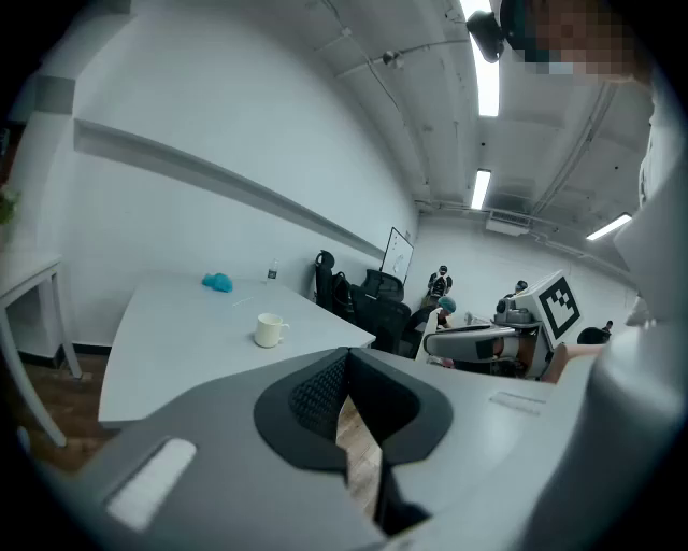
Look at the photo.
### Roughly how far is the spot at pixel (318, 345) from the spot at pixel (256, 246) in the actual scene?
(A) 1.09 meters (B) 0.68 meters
(A)

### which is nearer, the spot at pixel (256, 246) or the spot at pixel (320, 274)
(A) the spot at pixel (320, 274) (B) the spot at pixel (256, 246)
(B)

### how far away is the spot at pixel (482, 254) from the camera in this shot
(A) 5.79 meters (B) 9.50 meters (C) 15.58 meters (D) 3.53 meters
(D)

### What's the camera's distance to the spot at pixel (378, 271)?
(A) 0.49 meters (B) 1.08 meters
(B)

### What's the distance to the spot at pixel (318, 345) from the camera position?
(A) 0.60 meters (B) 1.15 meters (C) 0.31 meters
(A)

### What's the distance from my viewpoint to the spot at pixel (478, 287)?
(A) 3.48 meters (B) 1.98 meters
(A)

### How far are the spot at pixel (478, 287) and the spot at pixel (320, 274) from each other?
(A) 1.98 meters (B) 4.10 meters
(B)

